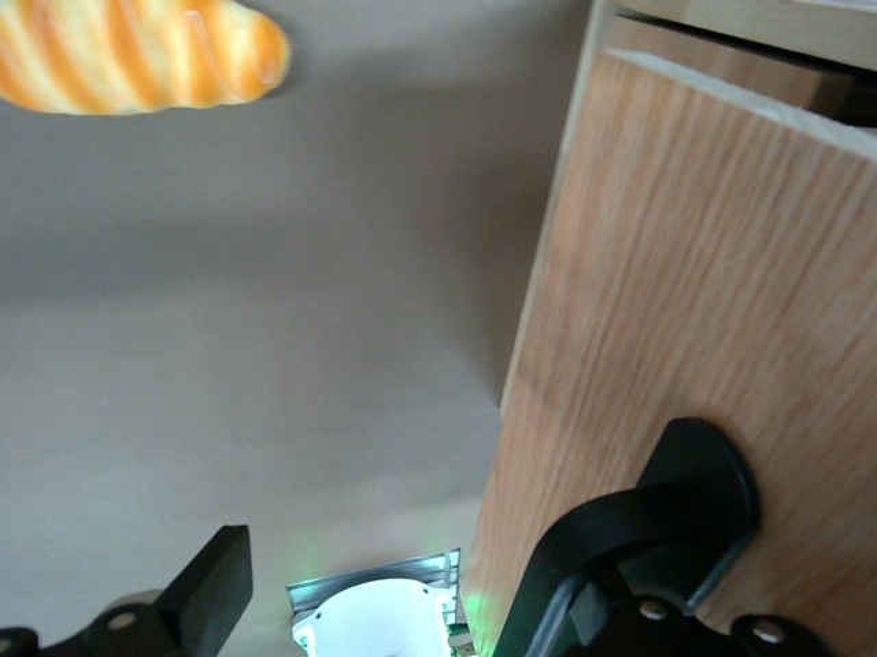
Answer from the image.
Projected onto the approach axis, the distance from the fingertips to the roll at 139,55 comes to 10 centimetres.
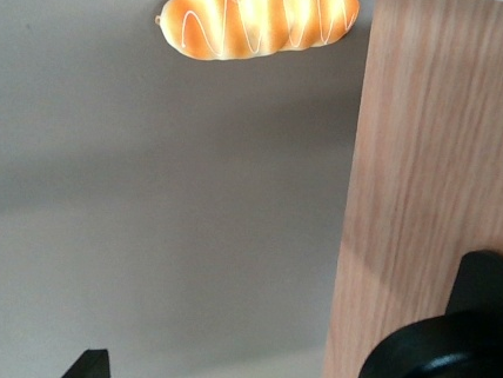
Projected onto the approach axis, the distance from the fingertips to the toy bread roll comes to 15 centimetres.
